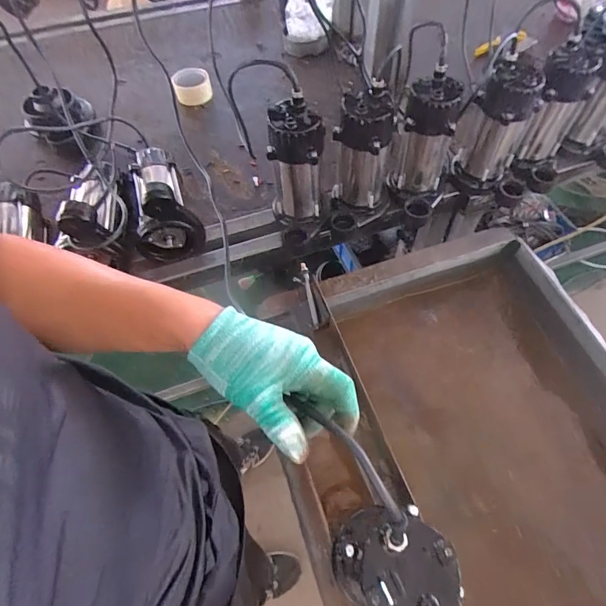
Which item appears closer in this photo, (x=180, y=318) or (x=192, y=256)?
(x=180, y=318)

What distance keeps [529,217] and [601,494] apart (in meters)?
1.196

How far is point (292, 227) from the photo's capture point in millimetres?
777

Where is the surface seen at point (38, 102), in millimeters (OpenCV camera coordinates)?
(-577, -439, 894)

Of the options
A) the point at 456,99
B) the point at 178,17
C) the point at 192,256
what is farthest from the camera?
the point at 178,17

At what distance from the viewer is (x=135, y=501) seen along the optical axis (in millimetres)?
327

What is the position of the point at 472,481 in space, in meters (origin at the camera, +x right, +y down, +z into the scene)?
(0.325, 0.341, 0.739)

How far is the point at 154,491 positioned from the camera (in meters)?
0.355

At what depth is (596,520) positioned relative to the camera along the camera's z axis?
628 mm

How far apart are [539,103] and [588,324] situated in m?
0.395

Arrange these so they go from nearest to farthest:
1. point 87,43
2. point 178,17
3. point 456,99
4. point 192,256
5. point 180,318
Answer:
point 180,318, point 456,99, point 192,256, point 87,43, point 178,17

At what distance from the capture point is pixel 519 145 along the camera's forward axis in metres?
0.776

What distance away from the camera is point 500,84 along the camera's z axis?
650 millimetres

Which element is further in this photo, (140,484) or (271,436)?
(140,484)

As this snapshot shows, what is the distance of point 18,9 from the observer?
603 mm

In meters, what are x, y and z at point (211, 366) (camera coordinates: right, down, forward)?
(-0.072, 0.050, 0.316)

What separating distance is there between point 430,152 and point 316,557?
683 mm

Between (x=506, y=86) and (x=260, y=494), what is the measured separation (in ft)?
4.187

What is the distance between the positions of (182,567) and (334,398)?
0.210 m

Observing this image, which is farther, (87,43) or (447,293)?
(87,43)

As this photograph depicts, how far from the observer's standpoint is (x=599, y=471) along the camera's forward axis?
0.650m

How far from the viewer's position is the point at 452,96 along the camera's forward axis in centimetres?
62.9

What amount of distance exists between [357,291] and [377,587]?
49.5 cm
